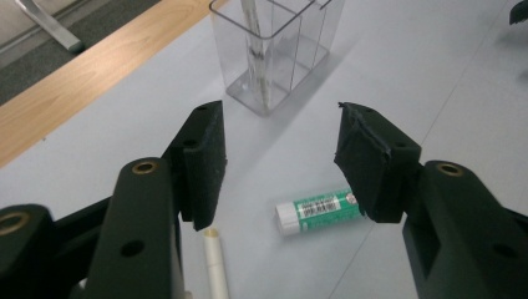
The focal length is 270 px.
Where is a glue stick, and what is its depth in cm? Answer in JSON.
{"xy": [319, 209], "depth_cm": 21.1}
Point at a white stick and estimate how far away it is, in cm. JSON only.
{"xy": [214, 262], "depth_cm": 20.6}
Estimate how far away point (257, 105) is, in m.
0.27
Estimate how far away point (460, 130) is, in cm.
27.2
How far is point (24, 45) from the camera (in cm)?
120.8
